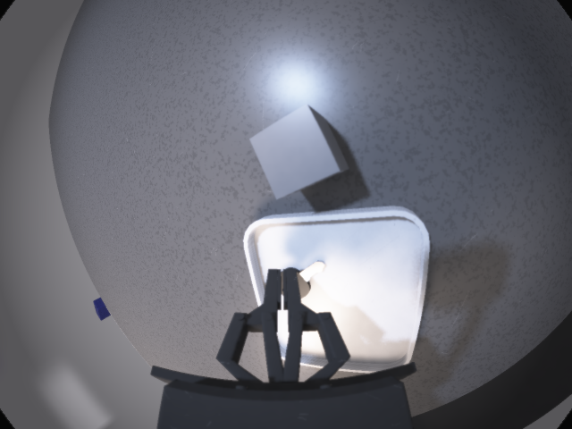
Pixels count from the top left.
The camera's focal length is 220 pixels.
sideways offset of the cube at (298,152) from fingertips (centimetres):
right: 0.8
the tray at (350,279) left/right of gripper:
right
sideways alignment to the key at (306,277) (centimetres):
right: 1.7
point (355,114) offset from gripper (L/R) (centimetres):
right: 4.4
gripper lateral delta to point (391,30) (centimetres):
right: 6.9
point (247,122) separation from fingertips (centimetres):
10.8
